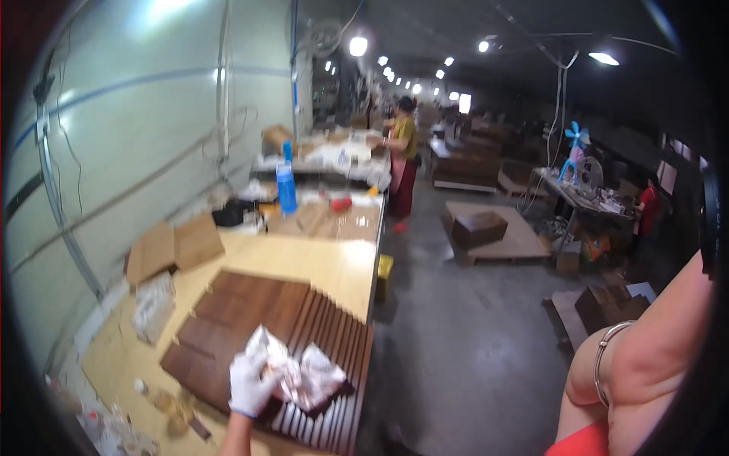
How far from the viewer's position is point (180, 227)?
1010 millimetres

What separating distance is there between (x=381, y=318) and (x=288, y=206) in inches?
41.39

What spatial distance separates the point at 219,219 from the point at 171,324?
64.7cm

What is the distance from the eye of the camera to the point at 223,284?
2.054ft

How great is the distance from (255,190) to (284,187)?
1.077 feet

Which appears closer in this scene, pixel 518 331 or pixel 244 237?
pixel 244 237

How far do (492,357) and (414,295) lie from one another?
837mm

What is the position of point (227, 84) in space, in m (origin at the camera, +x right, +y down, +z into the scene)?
(-1.093, -1.111, 1.409)

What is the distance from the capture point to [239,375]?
328mm

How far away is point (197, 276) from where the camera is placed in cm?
81.8

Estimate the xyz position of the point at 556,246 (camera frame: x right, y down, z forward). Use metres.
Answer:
(2.218, 0.276, 1.981)

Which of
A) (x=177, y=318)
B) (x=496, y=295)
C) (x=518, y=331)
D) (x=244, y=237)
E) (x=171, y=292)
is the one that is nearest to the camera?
(x=177, y=318)

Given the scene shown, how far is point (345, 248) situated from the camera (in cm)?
103.9

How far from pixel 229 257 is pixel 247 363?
707mm

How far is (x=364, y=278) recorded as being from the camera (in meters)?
0.878

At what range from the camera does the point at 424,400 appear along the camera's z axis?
1074mm

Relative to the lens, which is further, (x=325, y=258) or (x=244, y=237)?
(x=244, y=237)

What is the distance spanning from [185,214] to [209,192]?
1.347 ft

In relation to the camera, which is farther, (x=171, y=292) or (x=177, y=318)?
(x=171, y=292)

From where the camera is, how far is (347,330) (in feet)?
2.021

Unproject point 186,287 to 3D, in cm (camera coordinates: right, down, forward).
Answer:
(-75.0, 28.0, 75.8)

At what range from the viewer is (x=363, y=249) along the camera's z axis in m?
1.044

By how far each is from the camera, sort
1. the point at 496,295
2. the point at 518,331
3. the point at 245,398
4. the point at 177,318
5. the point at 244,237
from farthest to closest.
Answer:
1. the point at 496,295
2. the point at 518,331
3. the point at 244,237
4. the point at 177,318
5. the point at 245,398
